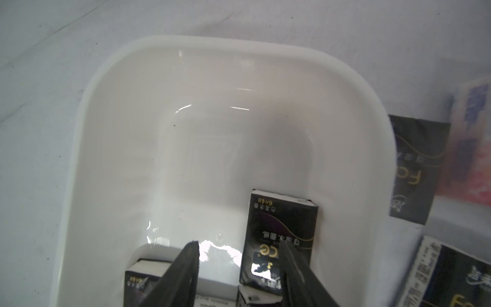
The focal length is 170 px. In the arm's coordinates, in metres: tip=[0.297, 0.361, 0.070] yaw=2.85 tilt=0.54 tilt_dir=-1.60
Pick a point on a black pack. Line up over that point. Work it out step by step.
Black pack: at (281, 228)
Going straight down, the gripper lands at: (246, 232)
Offset right in the picture ≈ 0.024 m
Offset up in the picture ≈ 0.004 m
Picture right, in the arm's axes = (cos(yaw), sin(yaw)) = (cos(2.85), sin(2.85)) = (-0.958, 0.287)
Picture up, in the arm's axes = (-sin(yaw), cos(yaw)) = (-0.287, -0.958)
Move = offset right × picture right + offset up × picture up = 0.024 × (-0.958, 0.287) + 0.004 × (-0.287, -0.958) = (-0.024, 0.003) m
New position = tip + move = (0.297, 0.361) + (-0.024, 0.003) = (0.273, 0.364) m
Distance to move = √((-0.024)² + 0.003²) = 0.024 m
Lined up to begin with (within 0.02 m)? 0.024 ≥ 0.02, so no
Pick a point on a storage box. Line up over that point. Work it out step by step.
Storage box: at (212, 45)
Going straight down, the gripper lands at: (246, 232)
Offset right in the picture ≈ -0.012 m
Offset up in the picture ≈ 0.100 m
Picture right, in the arm's axes = (cos(yaw), sin(yaw)) = (cos(2.85), sin(2.85)) = (-0.958, 0.287)
Picture up, in the arm's axes = (-sin(yaw), cos(yaw)) = (-0.287, -0.958)
Move = offset right × picture right + offset up × picture up = -0.012 × (-0.958, 0.287) + 0.100 × (-0.287, -0.958) = (-0.017, -0.099) m
New position = tip + move = (0.297, 0.361) + (-0.017, -0.099) = (0.280, 0.262) m
Distance to move = √((-0.017)² + (-0.099)²) = 0.100 m
Lined up to begin with (within 0.02 m)? 0.100 ≥ 0.02, so no
